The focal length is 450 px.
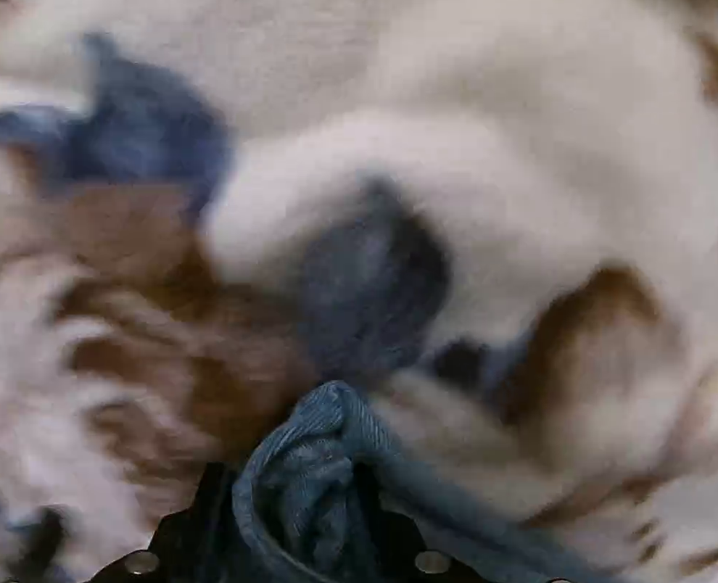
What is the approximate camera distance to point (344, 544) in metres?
0.09

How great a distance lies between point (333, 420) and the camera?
9.5 cm

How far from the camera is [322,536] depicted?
0.09 m

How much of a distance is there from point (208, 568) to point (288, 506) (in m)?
0.03

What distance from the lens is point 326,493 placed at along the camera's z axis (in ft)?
0.31

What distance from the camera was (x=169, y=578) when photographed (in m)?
0.06

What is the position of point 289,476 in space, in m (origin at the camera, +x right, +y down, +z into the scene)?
(-0.015, 0.041, 0.093)

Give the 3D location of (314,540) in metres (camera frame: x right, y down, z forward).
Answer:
(-0.009, 0.056, 0.091)

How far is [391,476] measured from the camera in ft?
0.33

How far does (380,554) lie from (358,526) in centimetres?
1.2

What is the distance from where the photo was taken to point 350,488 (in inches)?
3.75

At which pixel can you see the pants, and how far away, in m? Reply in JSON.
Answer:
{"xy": [315, 486], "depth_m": 0.094}

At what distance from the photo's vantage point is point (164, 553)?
0.07m
